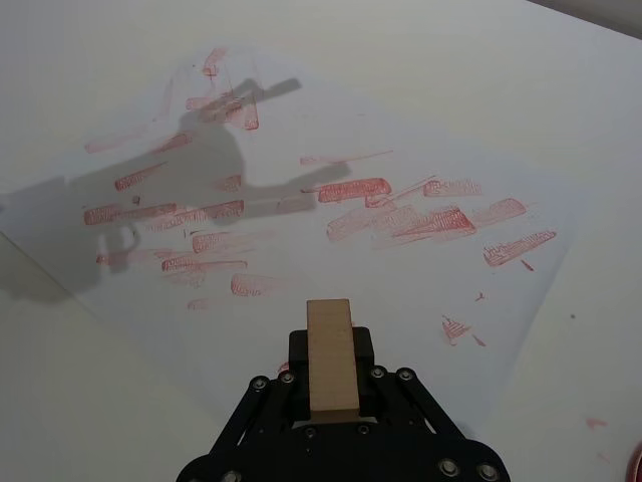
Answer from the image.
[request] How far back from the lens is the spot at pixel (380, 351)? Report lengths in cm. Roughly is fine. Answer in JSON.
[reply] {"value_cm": 19}
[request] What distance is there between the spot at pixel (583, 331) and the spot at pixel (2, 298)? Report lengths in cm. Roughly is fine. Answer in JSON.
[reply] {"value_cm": 31}
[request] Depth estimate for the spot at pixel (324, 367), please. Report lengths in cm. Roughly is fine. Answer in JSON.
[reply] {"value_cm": 14}
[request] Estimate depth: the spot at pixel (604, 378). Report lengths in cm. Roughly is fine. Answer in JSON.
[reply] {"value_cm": 18}
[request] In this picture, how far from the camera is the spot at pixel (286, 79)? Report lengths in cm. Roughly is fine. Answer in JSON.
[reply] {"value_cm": 28}
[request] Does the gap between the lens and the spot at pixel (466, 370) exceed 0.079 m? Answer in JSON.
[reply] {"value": true}
